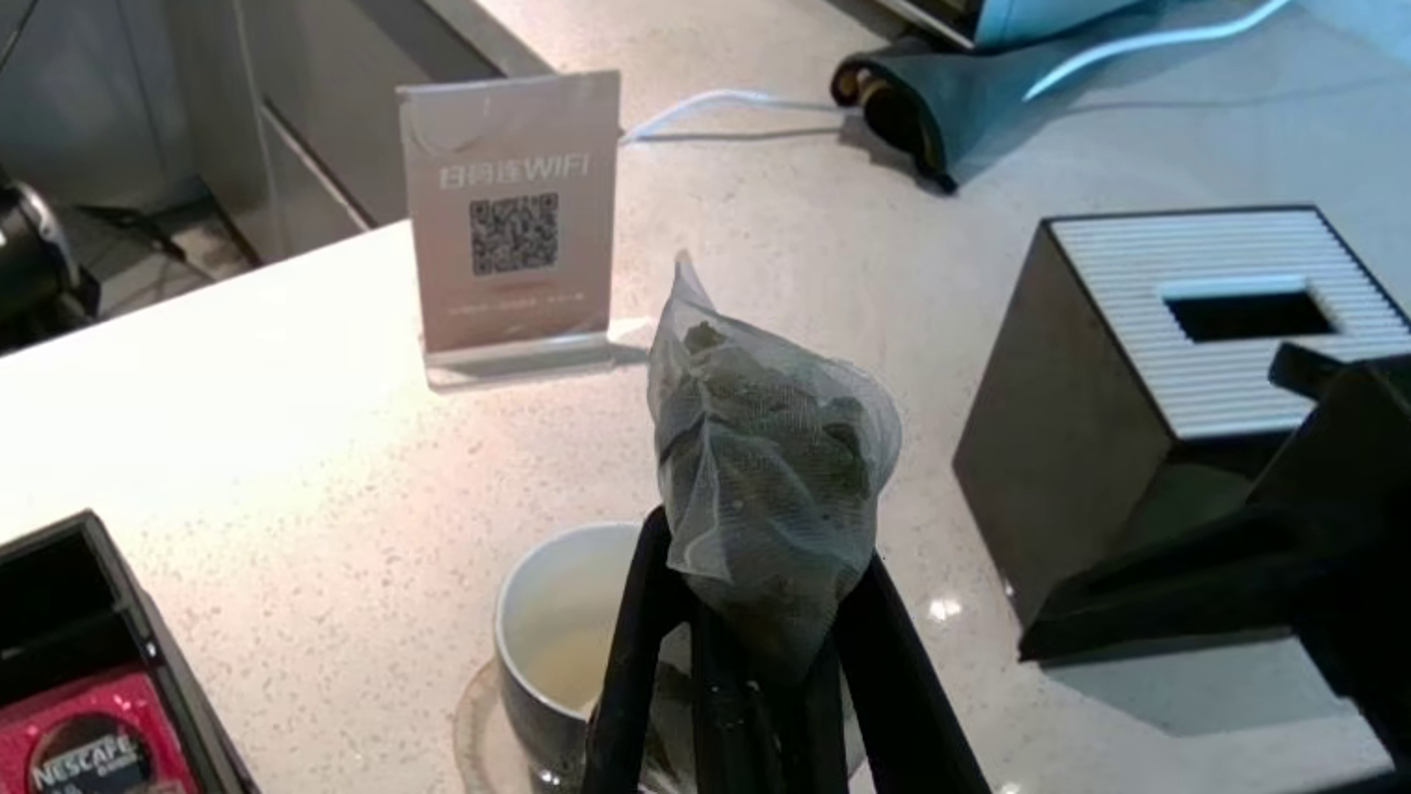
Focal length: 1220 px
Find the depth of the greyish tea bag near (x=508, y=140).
The depth is 566 millimeters.

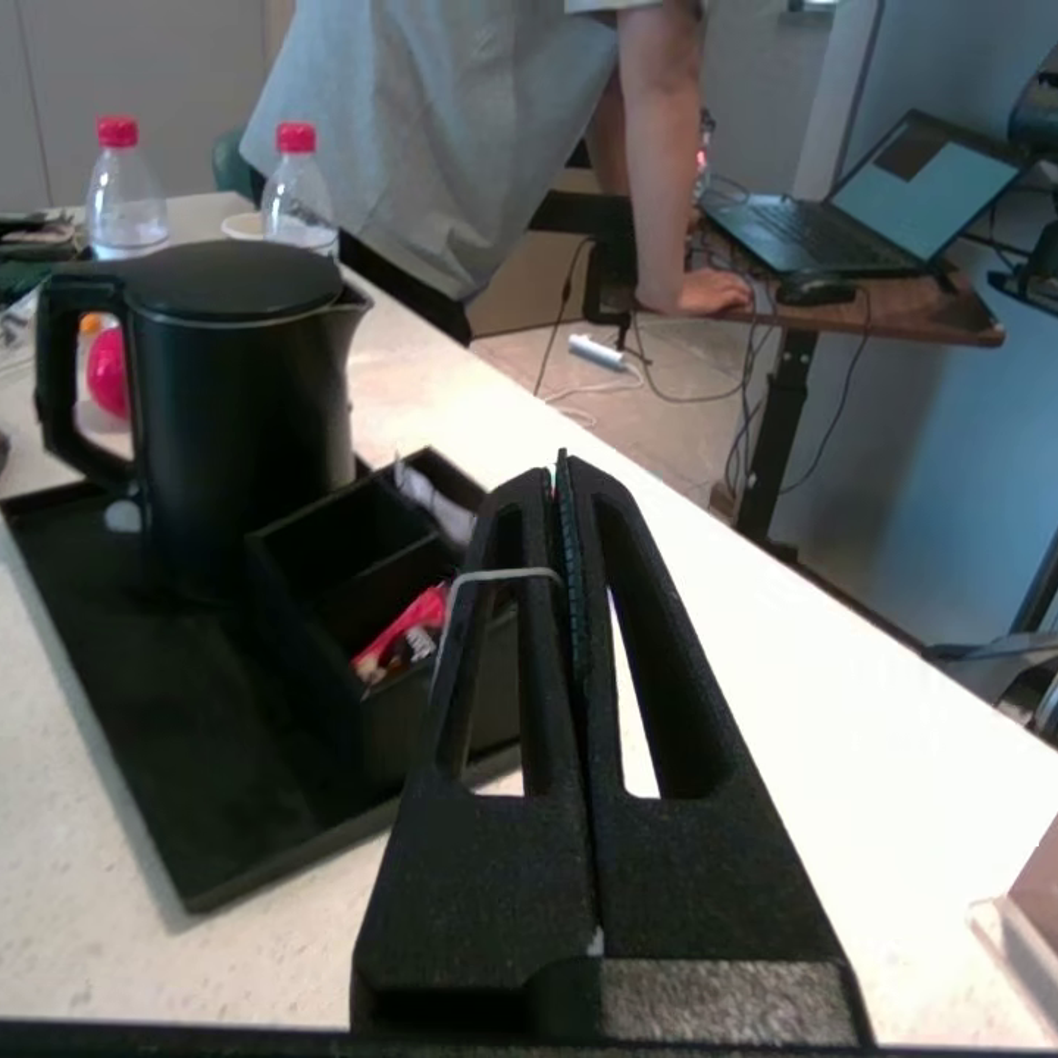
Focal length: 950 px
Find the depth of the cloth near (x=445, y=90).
The depth is 1138 millimeters.

